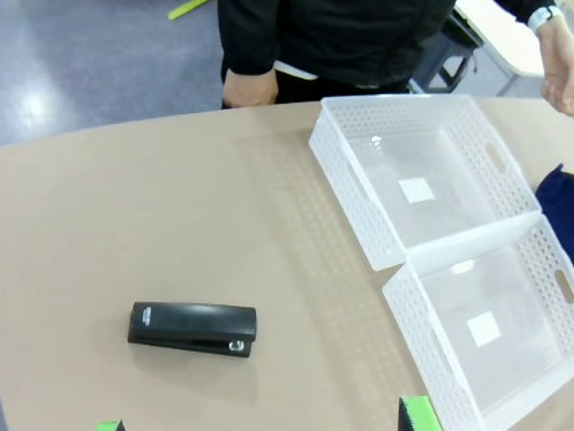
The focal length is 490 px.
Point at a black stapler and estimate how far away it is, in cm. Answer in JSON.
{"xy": [192, 327], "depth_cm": 42.7}
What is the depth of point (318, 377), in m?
0.49
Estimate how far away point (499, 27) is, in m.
0.99
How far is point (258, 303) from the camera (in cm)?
50.6
